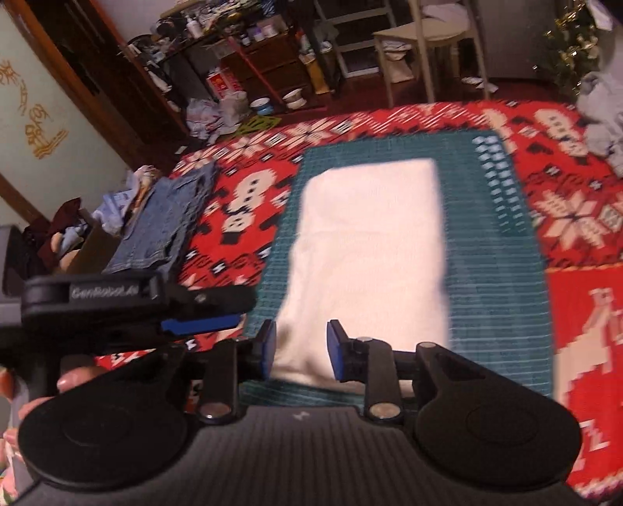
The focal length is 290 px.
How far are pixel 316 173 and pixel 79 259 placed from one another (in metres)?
1.103

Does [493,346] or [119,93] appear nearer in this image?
[493,346]

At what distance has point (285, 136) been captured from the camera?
0.496 meters

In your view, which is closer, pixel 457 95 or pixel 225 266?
pixel 225 266

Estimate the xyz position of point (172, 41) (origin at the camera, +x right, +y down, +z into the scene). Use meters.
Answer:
(-0.941, -1.583, 1.543)

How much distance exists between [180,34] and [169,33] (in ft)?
0.445

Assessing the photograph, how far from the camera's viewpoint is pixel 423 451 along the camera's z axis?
0.135 feet

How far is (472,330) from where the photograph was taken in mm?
204

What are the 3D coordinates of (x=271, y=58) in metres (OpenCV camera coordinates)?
(-0.182, -1.247, 1.513)

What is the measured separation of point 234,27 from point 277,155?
1608mm

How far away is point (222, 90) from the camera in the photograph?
6.019ft

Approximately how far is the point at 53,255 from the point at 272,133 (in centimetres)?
110.7

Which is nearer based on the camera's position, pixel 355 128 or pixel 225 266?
pixel 225 266

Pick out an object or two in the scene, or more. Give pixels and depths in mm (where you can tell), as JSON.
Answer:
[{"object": "mat", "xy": [495, 273], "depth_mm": 221}, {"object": "grey garment", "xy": [600, 117]}, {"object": "chair", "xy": [439, 32], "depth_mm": 781}]

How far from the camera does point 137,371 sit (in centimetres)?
6.8

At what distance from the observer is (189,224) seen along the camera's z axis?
42.2 centimetres

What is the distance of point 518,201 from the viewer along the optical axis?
245mm

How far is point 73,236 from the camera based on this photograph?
0.996m
